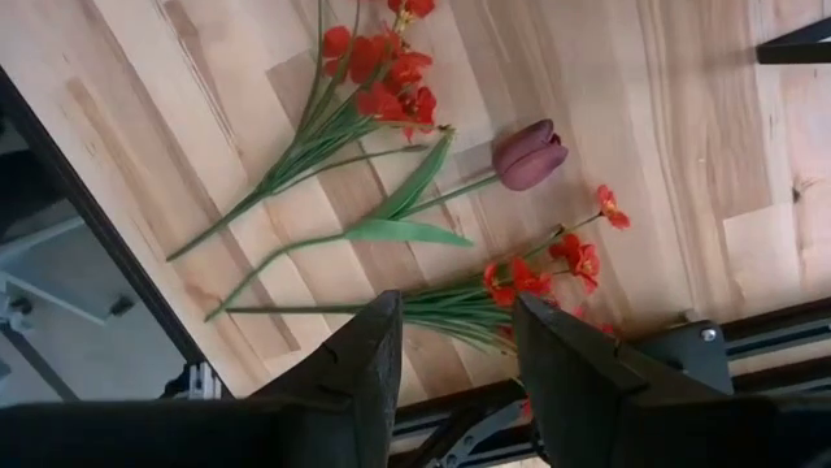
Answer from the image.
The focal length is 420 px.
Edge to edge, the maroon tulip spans four centimetres.
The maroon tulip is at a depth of twenty-six centimetres.
